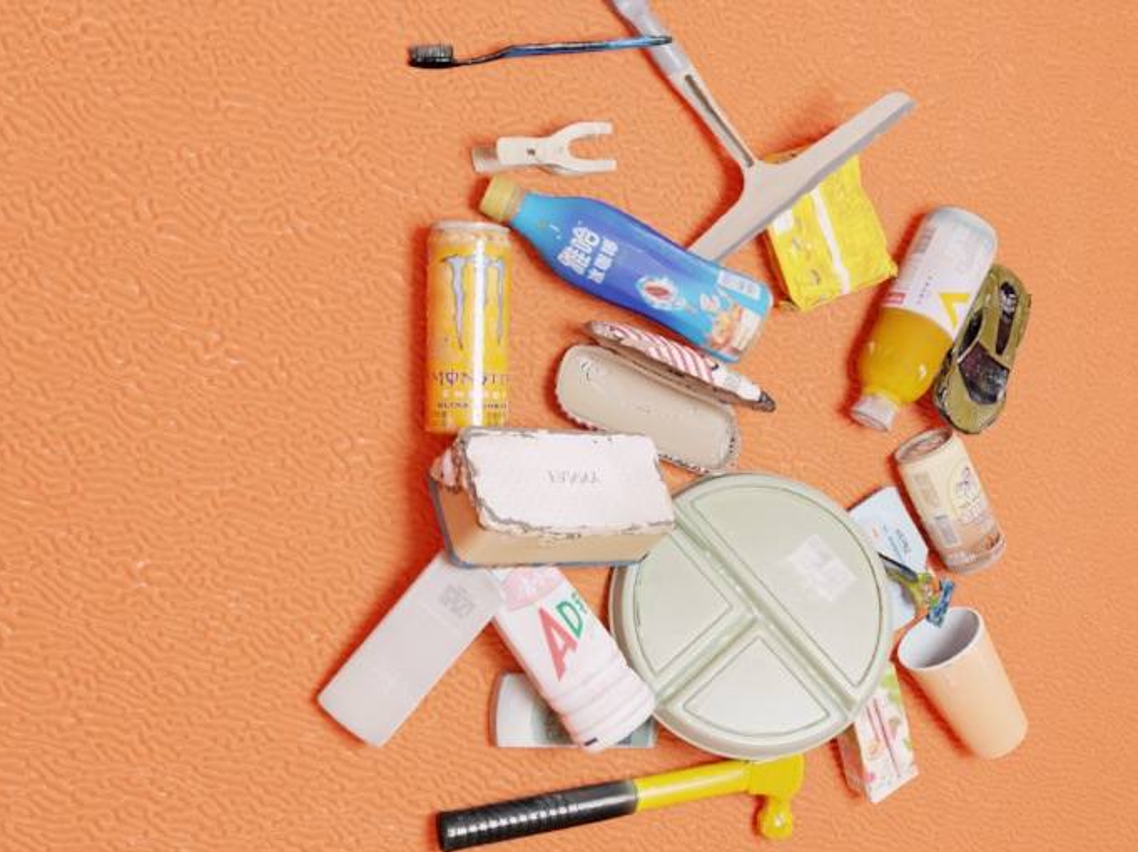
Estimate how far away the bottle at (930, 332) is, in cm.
125.3
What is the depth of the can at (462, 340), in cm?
107.2
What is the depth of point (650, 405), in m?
1.11
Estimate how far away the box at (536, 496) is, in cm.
109.3
